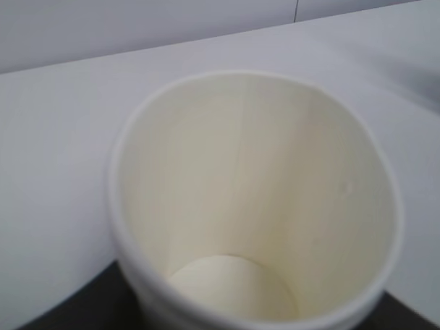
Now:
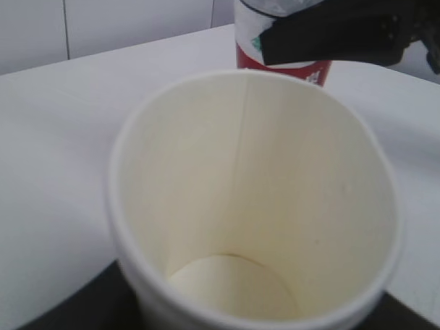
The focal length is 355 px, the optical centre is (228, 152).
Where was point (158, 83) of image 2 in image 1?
[380, 44]
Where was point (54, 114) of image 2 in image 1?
[297, 62]
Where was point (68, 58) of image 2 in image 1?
[294, 21]
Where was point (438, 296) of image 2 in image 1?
out of view
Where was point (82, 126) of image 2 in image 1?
[322, 73]
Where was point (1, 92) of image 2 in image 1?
[253, 44]
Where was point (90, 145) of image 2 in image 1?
[333, 87]
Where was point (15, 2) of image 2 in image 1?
out of view
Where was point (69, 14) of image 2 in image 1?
out of view
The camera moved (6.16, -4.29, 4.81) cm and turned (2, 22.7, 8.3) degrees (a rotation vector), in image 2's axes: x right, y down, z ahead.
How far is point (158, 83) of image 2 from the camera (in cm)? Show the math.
Same point in image 1: (380, 44)
Lens distortion: small
Corrected for the turn = (380, 44) rotated by (-2, -22.7, -8.3) degrees = (216, 56)
Disparity in x = 216 - 158 = 58 px
Pixels from centre = 216 - 228 = -12 px
Depth = (focal length * move right - pixels from centre * move ahead) / disparity = (355 * 6.16 - (-12) * 4.81) / 58 = (2186.8 - (-57.72)) / 58 = 2244.52 / 58 = 38.7 cm
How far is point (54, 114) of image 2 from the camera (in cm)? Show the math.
Same point in image 1: (297, 62)
Lens distortion: small
Corrected for the turn = (297, 62) rotated by (-2, -22.7, -8.3) degrees = (142, 76)
Disparity in x = 142 - 54 = 88 px
Pixels from centre = 142 - 228 = -86 px
Depth = (focal length * move right - pixels from centre * move ahead) / disparity = (355 * 6.16 - (-86) * 4.81) / 88 = (2186.8 - (-413.66)) / 88 = 2600.46 / 88 = 29.6 cm
